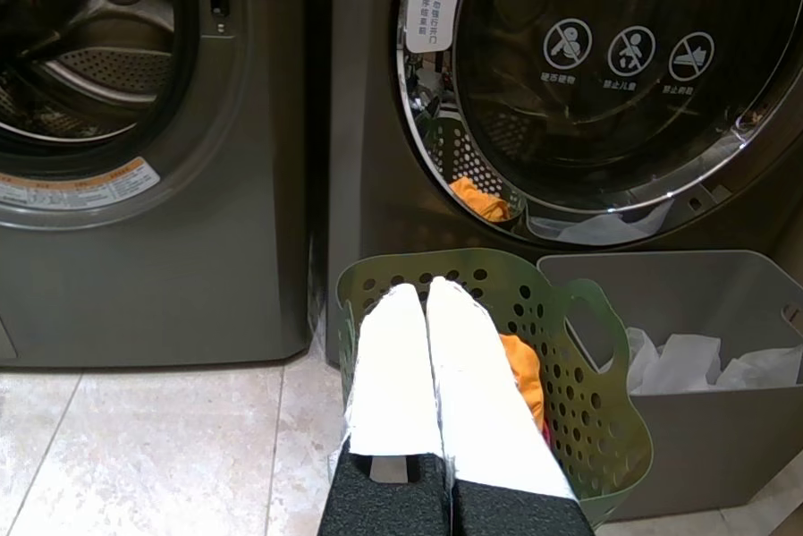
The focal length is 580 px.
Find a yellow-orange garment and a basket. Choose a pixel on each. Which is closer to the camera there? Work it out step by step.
Yellow-orange garment: pixel (491, 207), depth ~ 79.0 cm
Basket: pixel (602, 444), depth ~ 63.5 cm
Depths: 63.5 < 79.0
Answer: basket
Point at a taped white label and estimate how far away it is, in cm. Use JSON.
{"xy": [113, 186], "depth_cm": 79.0}
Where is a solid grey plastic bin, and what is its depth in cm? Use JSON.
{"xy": [729, 435], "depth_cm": 70.7}
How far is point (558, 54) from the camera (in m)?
0.67
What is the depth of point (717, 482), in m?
0.80
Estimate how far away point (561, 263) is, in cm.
81.0
